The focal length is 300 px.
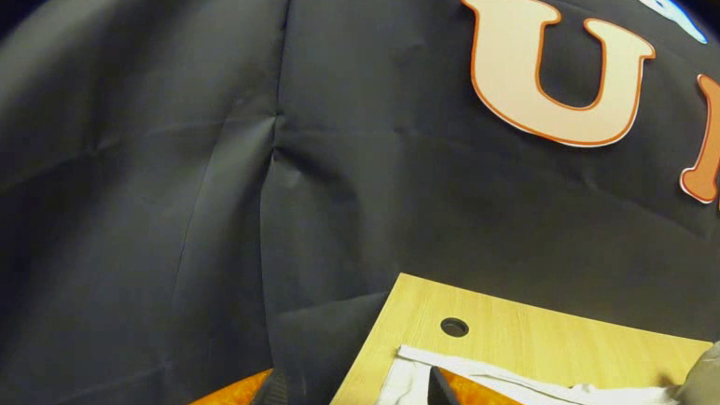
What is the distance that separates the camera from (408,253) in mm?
428

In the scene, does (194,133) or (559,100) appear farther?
(194,133)

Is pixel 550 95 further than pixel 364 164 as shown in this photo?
No

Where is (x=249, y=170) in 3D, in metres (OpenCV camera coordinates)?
(-0.155, -0.056, 0.402)

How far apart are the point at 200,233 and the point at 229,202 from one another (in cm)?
7.0

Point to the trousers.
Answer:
(564, 404)

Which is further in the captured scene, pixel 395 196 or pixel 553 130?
pixel 395 196

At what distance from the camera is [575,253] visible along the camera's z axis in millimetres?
315

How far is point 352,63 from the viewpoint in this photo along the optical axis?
345 mm

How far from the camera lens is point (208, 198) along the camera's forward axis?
0.39m

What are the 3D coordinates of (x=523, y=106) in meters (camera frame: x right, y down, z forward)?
(0.176, -0.128, 0.280)

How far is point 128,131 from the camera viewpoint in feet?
1.00

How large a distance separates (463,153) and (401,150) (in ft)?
0.26

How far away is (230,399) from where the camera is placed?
8.9 centimetres

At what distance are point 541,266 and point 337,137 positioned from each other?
1.119 feet

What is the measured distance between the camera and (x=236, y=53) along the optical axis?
32.2 cm

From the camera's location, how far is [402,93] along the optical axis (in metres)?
0.34

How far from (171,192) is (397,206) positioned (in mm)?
321
